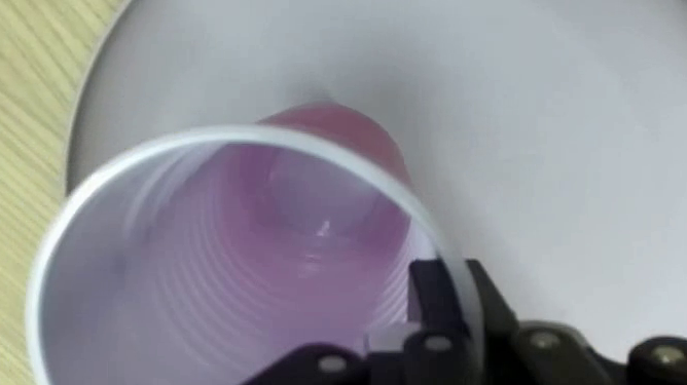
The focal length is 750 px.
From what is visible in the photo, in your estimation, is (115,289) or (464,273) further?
(115,289)

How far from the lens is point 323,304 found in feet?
0.781

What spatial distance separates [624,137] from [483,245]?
6.4 cm

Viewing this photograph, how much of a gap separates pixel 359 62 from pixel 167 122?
79mm

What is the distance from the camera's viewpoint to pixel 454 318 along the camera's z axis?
0.139 metres

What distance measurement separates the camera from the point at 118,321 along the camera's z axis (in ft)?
0.582

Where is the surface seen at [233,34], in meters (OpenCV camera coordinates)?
(-0.041, -0.059, 0.283)

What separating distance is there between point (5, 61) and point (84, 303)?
0.176 metres

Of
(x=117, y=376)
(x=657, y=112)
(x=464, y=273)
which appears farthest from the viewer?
(x=657, y=112)

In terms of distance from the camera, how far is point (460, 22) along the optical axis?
272mm

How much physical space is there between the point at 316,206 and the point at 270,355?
0.215ft

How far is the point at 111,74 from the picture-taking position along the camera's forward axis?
293 millimetres

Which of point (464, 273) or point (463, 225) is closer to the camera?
point (464, 273)

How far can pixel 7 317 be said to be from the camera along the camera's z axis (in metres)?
0.338

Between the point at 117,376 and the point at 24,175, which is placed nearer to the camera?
the point at 117,376

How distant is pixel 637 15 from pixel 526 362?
0.589ft

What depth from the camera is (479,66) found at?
0.906 feet

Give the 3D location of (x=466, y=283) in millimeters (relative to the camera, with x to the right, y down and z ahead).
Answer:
(24, 18, 147)

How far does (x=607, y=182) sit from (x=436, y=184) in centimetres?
6.2

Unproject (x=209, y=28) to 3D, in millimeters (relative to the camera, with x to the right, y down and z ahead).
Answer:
(-50, -61, 284)

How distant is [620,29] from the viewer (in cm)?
26.5

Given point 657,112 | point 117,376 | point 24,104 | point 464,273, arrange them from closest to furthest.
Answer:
1. point 464,273
2. point 117,376
3. point 657,112
4. point 24,104

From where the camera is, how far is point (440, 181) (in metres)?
0.290
